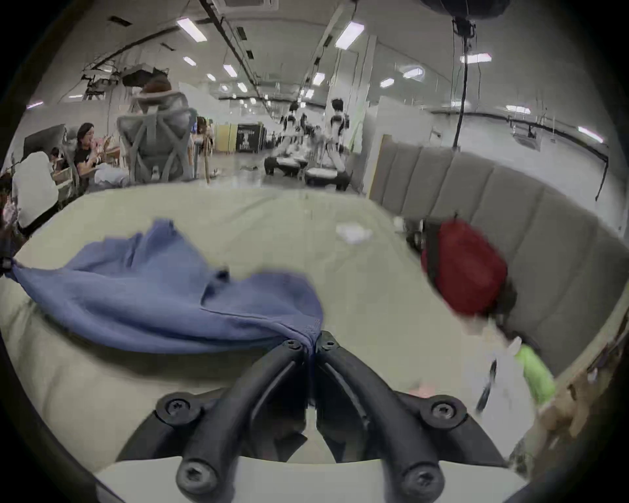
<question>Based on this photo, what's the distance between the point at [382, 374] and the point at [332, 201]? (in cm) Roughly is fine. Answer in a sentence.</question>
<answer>My estimate is 70 centimetres.</answer>
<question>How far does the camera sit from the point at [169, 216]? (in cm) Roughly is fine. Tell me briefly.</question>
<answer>46 centimetres.</answer>
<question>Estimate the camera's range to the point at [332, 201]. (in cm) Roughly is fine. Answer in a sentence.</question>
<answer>Its depth is about 79 centimetres.</answer>
